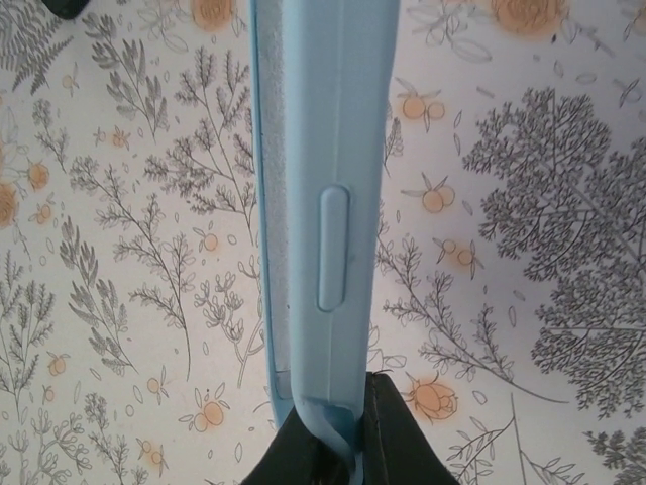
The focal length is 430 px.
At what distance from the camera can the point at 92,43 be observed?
11.38 inches

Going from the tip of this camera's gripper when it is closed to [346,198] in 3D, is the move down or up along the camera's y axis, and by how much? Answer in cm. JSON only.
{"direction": "up", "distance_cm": 4.0}

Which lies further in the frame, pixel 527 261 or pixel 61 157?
pixel 61 157

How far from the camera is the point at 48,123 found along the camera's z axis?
29.7 cm

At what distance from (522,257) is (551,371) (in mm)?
50

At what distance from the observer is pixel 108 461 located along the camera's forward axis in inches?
10.19

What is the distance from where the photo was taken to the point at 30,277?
29.3 centimetres

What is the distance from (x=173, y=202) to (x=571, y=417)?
22.9 cm

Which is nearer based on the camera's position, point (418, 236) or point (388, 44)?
point (388, 44)

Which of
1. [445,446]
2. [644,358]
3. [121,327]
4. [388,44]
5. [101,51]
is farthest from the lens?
[101,51]

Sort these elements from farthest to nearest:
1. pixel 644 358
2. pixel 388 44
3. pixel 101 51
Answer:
pixel 101 51
pixel 644 358
pixel 388 44

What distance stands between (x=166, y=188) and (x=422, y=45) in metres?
0.162

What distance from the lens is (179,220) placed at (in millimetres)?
254

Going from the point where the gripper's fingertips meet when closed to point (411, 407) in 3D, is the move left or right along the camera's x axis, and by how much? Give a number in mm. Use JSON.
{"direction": "right", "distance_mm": 35}

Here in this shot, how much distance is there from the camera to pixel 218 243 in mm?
243

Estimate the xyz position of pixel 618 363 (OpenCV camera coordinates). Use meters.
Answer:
(0.122, 0.050, 0.171)

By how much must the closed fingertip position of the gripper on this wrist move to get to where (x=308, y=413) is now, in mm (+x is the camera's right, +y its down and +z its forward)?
(-8, -7, -25)

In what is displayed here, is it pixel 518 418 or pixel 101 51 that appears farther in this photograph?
pixel 101 51

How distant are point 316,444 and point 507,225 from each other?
0.504ft

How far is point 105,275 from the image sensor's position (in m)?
0.270

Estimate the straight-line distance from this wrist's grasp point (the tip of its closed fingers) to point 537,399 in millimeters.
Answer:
126

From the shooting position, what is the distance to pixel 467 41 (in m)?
0.203

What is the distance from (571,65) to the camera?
186 mm

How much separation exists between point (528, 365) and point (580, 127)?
4.16 inches

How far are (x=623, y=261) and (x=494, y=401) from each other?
0.265 ft

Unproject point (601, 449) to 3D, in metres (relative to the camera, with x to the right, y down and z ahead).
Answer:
(0.115, 0.085, 0.171)

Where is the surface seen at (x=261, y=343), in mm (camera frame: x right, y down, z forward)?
(-32, 53, 230)
